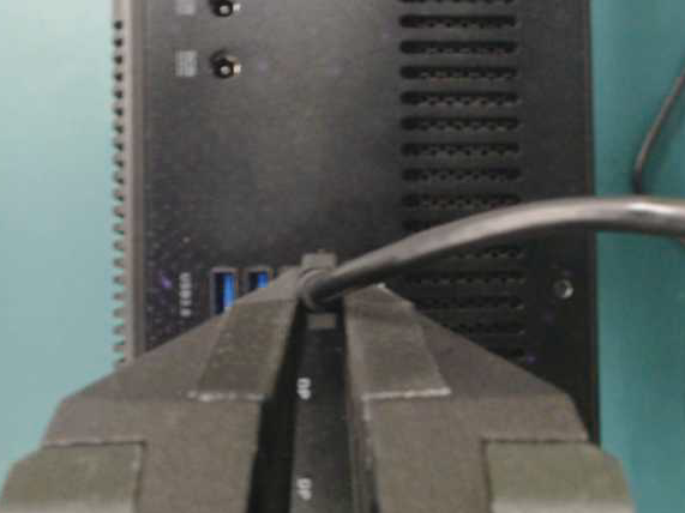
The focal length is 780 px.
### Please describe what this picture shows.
A dark gripper holds the end of a black cable against the port side of a black electronic device, which rests on a teal surface.

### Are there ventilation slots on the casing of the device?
Yes, the casing has rows of ventilation slots.

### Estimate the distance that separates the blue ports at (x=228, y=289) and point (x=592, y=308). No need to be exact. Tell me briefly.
About 87 millimetres, straight-line.

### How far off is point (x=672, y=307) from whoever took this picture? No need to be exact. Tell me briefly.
That's 364 millimetres.

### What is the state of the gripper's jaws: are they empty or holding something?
Holding a cable

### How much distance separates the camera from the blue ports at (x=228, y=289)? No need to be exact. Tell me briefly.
The depth is 182 millimetres.

